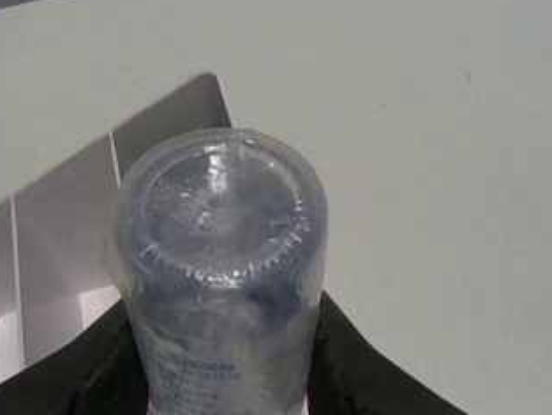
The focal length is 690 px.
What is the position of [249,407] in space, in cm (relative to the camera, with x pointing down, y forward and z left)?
(3.4, 11.6, 0.5)

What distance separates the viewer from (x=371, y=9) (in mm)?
480

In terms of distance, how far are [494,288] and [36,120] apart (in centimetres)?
30.0

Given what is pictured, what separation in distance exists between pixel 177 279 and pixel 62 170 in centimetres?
21.0

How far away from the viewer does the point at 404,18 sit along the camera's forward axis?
47.3cm

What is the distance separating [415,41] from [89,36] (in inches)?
8.92

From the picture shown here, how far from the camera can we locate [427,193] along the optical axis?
390 mm

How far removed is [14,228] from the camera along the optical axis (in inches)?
11.23

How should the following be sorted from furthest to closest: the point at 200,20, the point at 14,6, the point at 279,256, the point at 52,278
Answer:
the point at 14,6, the point at 200,20, the point at 52,278, the point at 279,256

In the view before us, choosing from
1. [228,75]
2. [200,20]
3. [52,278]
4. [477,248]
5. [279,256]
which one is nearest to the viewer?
[279,256]

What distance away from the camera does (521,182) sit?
1.277ft

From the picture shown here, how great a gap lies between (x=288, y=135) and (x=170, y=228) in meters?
0.326

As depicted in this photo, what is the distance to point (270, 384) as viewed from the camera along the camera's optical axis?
0.375 ft

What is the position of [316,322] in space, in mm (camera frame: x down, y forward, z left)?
(20, 120, -7)

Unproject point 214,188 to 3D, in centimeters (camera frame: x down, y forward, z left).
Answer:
(-0.3, 10.6, 1.0)

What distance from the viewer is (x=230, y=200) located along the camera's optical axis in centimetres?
10.5

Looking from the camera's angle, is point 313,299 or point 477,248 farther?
point 477,248

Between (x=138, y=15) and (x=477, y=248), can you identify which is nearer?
(x=477, y=248)

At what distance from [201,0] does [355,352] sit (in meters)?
0.436

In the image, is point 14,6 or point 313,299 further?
point 14,6

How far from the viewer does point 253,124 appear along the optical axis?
0.430m

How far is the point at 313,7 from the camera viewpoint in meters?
0.487

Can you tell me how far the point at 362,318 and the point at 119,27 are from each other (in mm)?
281
